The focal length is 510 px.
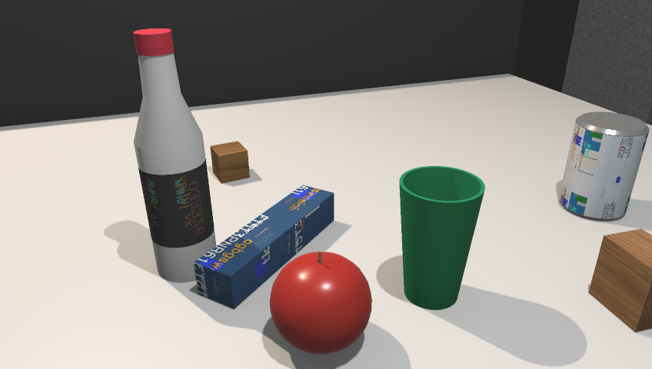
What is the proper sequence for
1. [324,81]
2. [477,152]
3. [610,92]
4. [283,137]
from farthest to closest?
1. [610,92]
2. [324,81]
3. [283,137]
4. [477,152]

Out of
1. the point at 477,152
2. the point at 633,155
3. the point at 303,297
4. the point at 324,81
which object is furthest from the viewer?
the point at 324,81

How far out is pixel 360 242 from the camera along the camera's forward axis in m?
0.56

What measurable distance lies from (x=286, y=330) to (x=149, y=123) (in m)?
0.21

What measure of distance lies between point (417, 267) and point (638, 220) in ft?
1.07

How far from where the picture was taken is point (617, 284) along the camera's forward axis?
1.443 feet

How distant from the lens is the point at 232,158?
0.69 m

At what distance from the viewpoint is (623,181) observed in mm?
568

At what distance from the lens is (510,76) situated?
1.19 meters

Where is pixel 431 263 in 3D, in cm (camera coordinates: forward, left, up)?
(42.9, -8.9, -6.6)

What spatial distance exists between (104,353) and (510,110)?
81.1cm

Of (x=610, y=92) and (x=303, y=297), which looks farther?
(x=610, y=92)

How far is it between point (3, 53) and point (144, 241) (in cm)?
53.7

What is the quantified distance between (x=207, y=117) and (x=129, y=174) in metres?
0.26

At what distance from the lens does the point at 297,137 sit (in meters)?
0.84

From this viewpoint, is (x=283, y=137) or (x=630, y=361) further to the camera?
(x=283, y=137)

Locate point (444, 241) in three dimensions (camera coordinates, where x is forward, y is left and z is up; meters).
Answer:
(0.416, -0.096, -0.046)

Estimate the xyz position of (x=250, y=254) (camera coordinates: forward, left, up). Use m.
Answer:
(0.470, 0.070, -0.065)

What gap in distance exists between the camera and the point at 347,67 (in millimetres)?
1076

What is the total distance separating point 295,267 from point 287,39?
71.0cm

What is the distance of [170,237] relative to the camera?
1.550ft

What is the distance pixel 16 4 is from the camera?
2.757 feet

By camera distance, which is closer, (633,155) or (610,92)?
(633,155)
